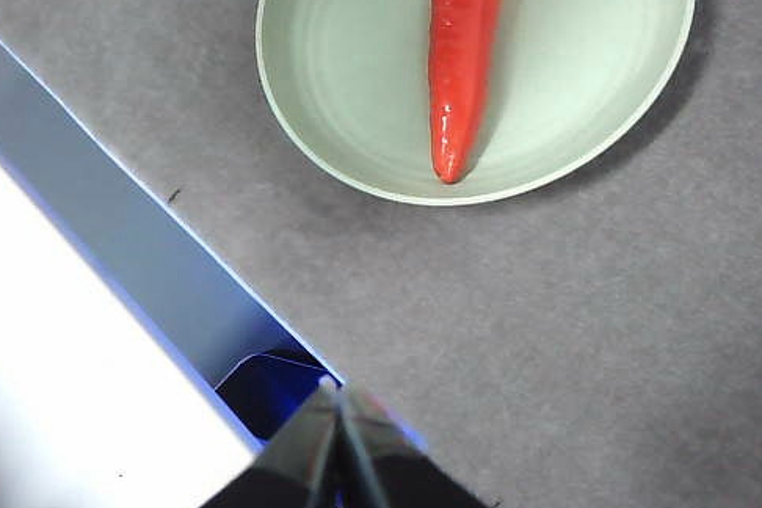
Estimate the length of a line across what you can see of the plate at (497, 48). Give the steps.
Real span ≈ 18.9 cm
Opposite edges: (257, 48), (681, 48)
Span in the image = 681 - 257 = 424 px
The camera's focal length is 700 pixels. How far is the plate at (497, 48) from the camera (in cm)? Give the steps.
Distance = focal length * real span / span in the image = 700 * 18.9 / 424 = 31.2 cm
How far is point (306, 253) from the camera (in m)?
0.341
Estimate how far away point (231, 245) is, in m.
0.352
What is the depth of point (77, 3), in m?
0.415
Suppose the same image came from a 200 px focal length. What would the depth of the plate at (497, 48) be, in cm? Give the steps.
Distance = focal length * real span / span in the image = 200 * 18.9 / 424 = 8.9 cm
